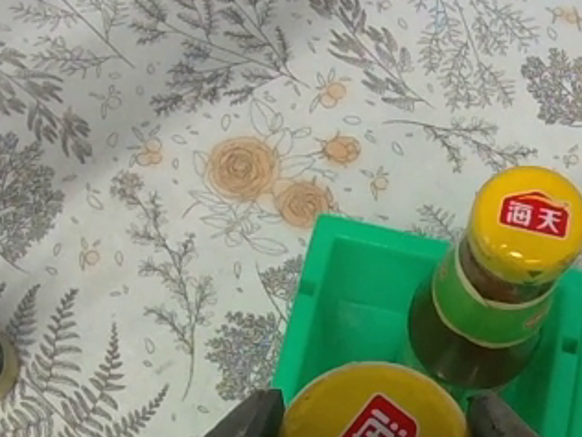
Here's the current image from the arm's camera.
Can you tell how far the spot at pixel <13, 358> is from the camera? Approx. 40.3 centimetres
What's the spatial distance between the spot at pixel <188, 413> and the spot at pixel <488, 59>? Approx. 26.4 centimetres
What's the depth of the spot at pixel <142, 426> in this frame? Approx. 39.1 centimetres
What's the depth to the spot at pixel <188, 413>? Approx. 39.1 centimetres
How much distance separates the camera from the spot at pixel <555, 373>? Approx. 31.0 centimetres
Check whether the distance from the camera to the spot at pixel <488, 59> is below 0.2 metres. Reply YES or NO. NO
